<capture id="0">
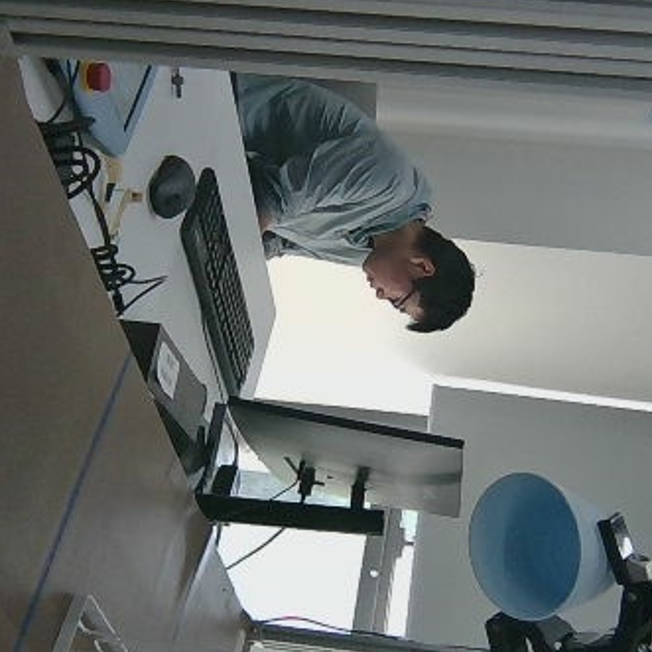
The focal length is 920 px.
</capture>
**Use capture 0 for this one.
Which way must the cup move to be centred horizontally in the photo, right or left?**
left

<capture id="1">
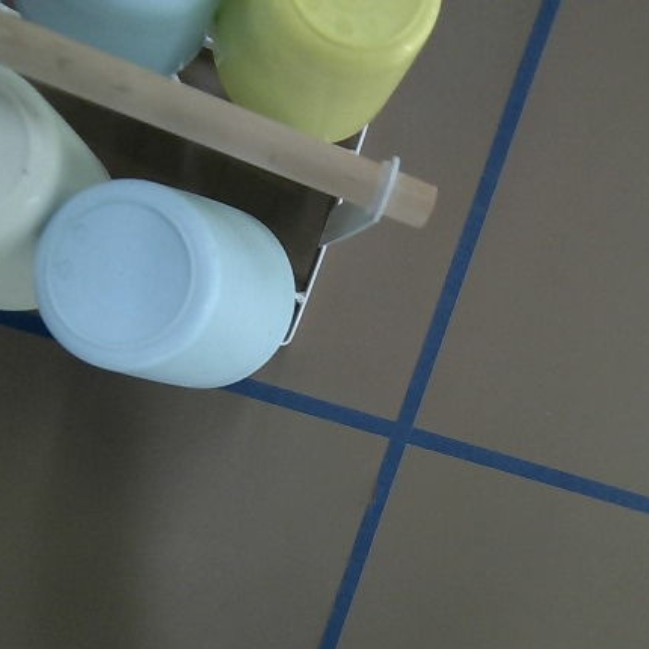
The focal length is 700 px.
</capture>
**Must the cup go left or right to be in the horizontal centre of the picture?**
right

